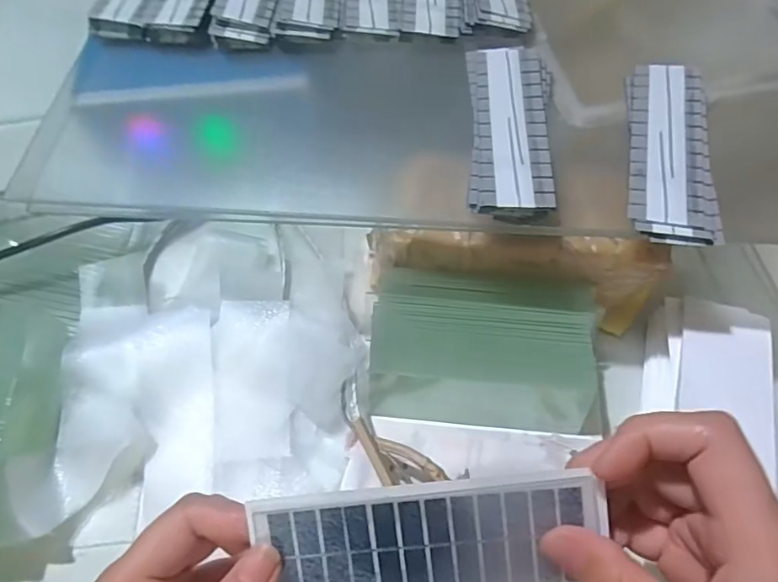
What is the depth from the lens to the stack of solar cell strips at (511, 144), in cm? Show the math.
Opposite edges: (509, 47), (512, 219)
True span across the line of sight ≈ 10.2 cm
Apparent span = √((512 − 509)² + (219 − 47)²) = 172 px
Focal length ≈ 530 px
Depth = focal length × true span ÷ apparent span = 530 × 10.2 ÷ 172 = 31.4 cm
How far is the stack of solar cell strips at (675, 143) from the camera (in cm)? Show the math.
Opposite edges: (674, 64), (675, 245)
True span across the line of sight ≈ 10.6 cm
Apparent span = √((675 − 674)² + (245 − 64)²) = 181 px
Depth = focal length × true span ÷ apparent span = 530 × 10.6 ÷ 181 = 31.0 cm
